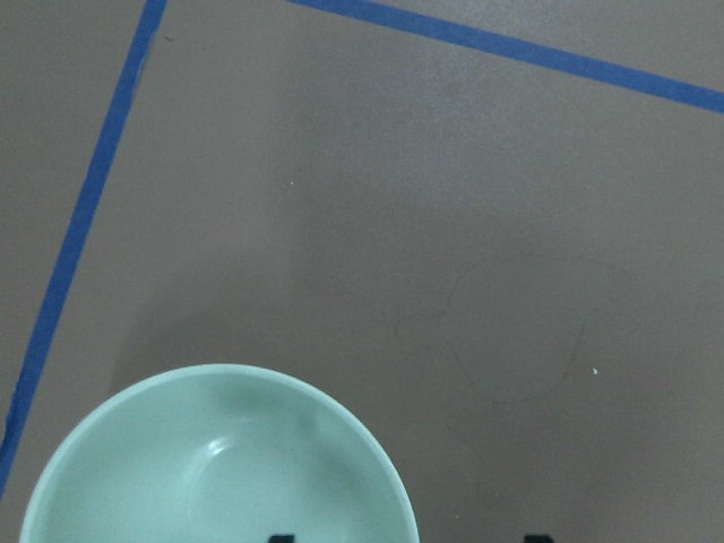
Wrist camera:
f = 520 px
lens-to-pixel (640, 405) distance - 23.7 cm
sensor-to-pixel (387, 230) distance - 24.4 cm
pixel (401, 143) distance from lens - 24.6 cm
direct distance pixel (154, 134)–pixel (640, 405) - 25.9 cm
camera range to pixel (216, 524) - 22.1 cm
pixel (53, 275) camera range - 24.3 cm
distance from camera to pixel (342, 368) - 23.9 cm
